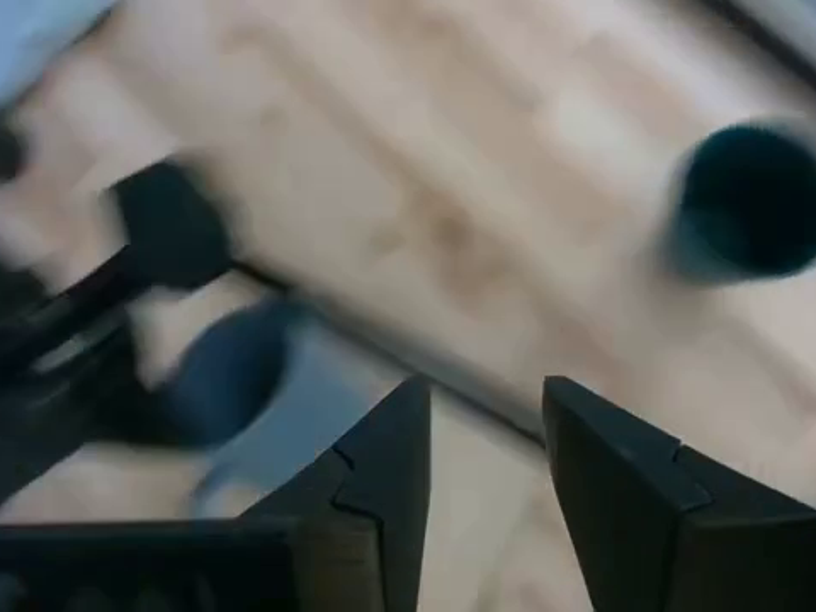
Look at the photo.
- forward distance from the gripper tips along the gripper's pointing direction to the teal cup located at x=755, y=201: 26.0 centimeters
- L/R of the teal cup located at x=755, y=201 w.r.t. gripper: Right
